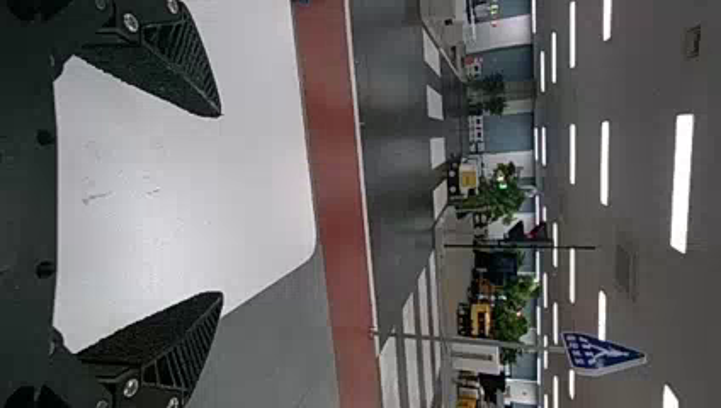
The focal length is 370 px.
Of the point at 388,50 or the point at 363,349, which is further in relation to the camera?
the point at 388,50

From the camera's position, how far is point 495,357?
6994 millimetres

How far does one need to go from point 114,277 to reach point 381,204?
3481 mm

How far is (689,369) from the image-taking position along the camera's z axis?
3.392 meters

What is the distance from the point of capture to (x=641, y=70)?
4.242 m

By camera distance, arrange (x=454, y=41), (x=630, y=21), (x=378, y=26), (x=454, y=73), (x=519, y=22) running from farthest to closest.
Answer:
(x=519, y=22) > (x=454, y=73) > (x=454, y=41) > (x=630, y=21) > (x=378, y=26)

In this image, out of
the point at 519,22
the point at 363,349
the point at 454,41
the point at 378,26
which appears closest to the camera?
the point at 363,349

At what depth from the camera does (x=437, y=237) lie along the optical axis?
6912 millimetres

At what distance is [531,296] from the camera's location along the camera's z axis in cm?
1326.5

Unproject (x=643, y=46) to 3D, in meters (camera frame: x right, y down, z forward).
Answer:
(3.183, -1.787, 4.194)

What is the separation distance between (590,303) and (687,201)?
13.820ft

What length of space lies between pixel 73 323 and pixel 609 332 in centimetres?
701.1

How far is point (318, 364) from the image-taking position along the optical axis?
2309 mm

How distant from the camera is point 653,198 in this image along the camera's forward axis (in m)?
4.023

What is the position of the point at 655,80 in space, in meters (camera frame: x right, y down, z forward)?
(3.093, -1.301, 3.907)

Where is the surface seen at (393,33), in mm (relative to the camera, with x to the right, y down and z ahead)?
(335, -2059, 4472)

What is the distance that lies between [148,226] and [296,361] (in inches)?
77.71

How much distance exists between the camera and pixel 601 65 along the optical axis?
5849mm

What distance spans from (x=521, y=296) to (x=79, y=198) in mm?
14388

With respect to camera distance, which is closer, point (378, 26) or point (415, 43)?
point (378, 26)

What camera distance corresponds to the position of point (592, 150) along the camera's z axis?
6481mm

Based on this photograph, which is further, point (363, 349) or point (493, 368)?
point (493, 368)

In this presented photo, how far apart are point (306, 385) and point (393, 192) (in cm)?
243.9
